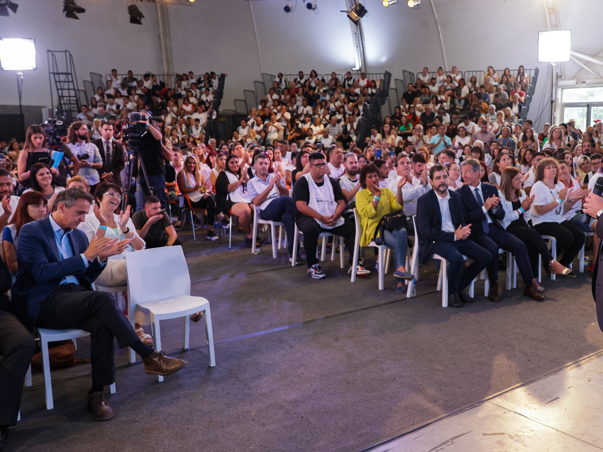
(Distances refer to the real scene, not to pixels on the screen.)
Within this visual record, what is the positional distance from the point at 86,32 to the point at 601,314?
56.2 feet

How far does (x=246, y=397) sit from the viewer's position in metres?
3.12

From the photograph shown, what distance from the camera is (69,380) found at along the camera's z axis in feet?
11.5

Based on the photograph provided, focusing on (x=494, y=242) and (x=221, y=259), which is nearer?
(x=494, y=242)

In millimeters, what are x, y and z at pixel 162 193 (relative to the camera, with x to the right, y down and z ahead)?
(-1559, -357, 6627)

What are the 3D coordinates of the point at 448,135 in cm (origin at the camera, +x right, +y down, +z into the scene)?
(337, -207, 1287)

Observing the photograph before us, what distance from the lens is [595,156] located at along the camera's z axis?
689 centimetres

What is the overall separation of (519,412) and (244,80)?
662 inches

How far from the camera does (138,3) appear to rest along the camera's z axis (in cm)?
1728

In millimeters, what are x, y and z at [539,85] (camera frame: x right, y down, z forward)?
(6536, -3851, 15286)

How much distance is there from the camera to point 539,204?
5.33 meters

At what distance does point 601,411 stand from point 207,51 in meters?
17.0

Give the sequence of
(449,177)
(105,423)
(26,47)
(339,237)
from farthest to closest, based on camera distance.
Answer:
(26,47)
(339,237)
(449,177)
(105,423)

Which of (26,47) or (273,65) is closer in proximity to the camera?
(26,47)

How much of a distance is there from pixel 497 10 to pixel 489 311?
13.6m

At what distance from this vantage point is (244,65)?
1839cm

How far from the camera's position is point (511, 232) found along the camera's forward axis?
5276 millimetres

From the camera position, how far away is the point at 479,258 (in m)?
4.66

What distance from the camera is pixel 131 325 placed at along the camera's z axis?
329cm

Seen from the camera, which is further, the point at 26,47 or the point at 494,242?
the point at 26,47

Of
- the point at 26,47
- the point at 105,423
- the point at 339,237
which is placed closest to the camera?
the point at 105,423

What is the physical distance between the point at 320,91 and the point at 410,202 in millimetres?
11569

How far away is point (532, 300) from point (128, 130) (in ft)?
14.4
